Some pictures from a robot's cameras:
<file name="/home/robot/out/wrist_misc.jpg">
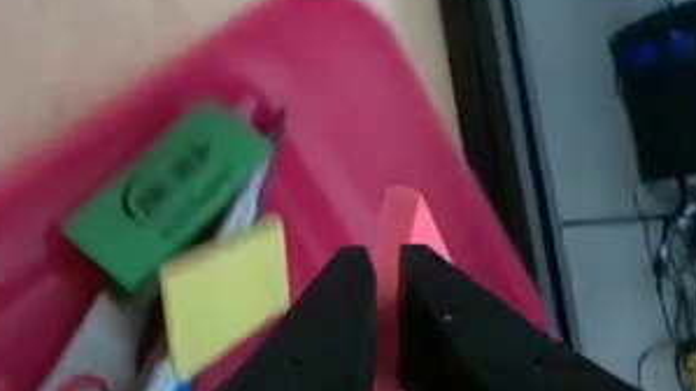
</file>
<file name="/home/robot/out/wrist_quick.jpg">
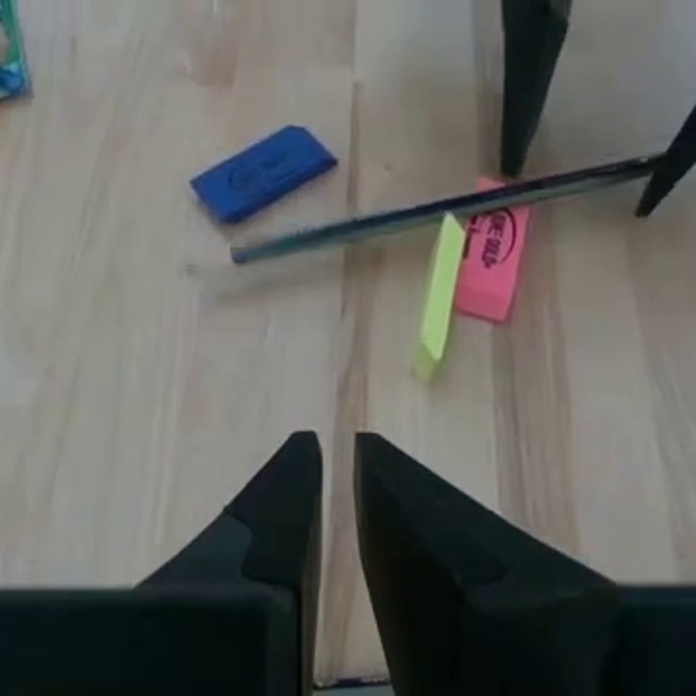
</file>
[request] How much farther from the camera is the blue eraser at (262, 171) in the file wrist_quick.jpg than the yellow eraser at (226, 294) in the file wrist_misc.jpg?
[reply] 6.1 centimeters.
